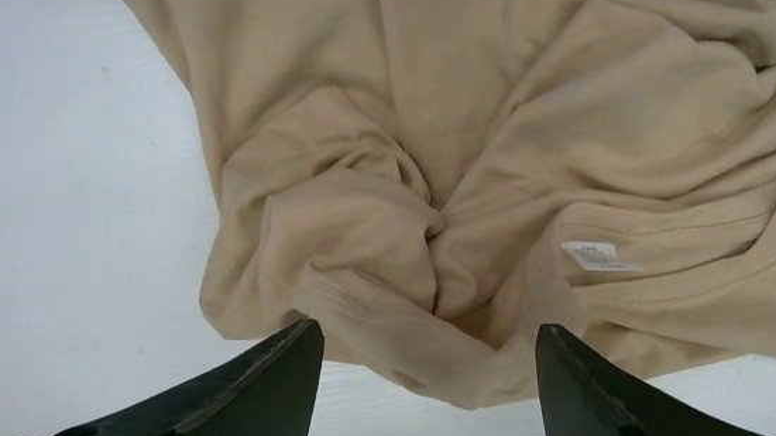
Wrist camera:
Quick one: lateral offset from the jaws to the white label near <593, 254>? Round it.

Right 8 cm

Teleop check — nudging the hand 4 cm forward, would it still be short of the white label near <593, 254>? (Y/N)

Y

